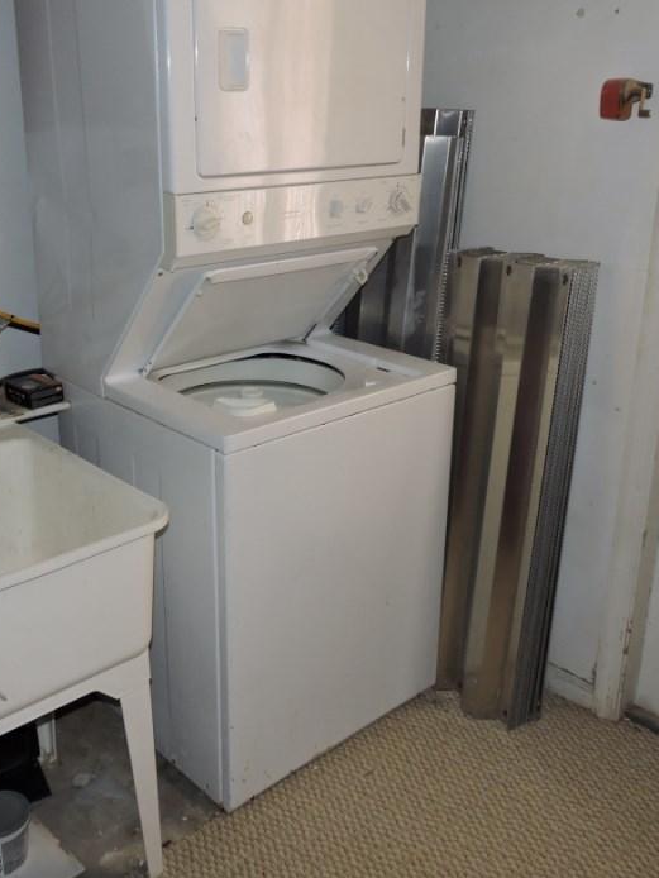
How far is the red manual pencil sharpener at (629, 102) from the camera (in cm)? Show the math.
Edges: (599, 97), (652, 97)
Actual size: about 11.0 cm
Apparent size = 652 - 599 = 53 px
Focal length: about 900 px
Distance = focal length * actual size / apparent size = 900 * 11.0 / 53 = 186.8 cm
